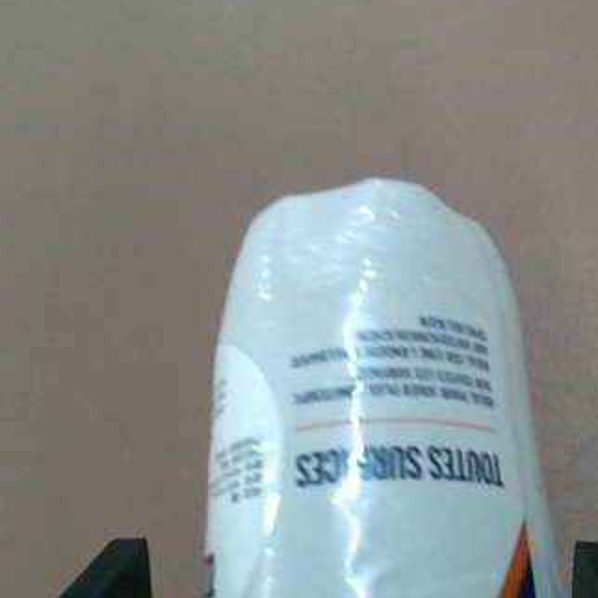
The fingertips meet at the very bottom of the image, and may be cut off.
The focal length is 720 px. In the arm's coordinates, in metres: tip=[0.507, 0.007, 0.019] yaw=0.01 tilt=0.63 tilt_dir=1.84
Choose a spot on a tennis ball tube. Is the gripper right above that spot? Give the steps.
Tennis ball tube: at (374, 487)
Where the gripper would land: (361, 582)
Error right in the image ≈ 0.013 m
Error up in the image ≈ 0.009 m
Image right, in the arm's axes = (cos(yaw), sin(yaw)) = (cos(0.01), sin(0.01)) = (1.000, 0.010)
Image up, in the arm's axes = (-sin(yaw), cos(yaw)) = (-0.010, 1.000)
Move = error right × image right + error up × image up = 0.013 × (1.000, 0.010) + 0.009 × (-0.010, 1.000) = (0.013, 0.009) m
Target = tip + move = (0.507, 0.007) + (0.013, 0.009) = (0.520, 0.016) m
Distance to move = √(0.013² + 0.009²) = 0.016 m
Lined up (within 0.02 m)? 0.016 < 0.02, so yes
